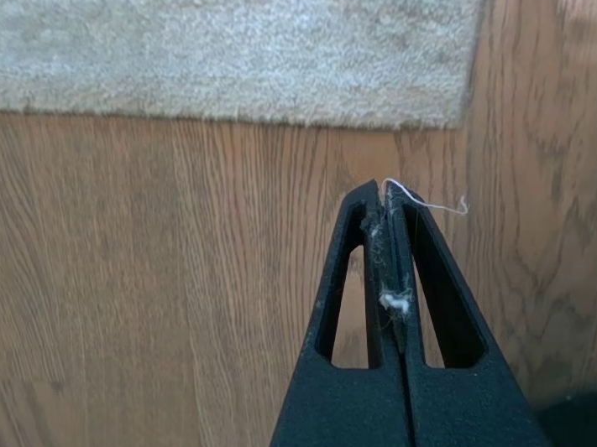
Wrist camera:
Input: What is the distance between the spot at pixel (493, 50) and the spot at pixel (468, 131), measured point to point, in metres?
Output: My estimate is 0.064 metres.
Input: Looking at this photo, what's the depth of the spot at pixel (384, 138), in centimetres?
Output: Estimated at 44.5 centimetres.
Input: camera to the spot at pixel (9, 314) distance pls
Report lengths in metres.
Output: Depth: 0.553 metres.
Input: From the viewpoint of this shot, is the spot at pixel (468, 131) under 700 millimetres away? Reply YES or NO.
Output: YES
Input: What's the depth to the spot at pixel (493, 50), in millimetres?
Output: 409 millimetres or so.
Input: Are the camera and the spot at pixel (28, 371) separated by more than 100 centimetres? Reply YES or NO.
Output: NO
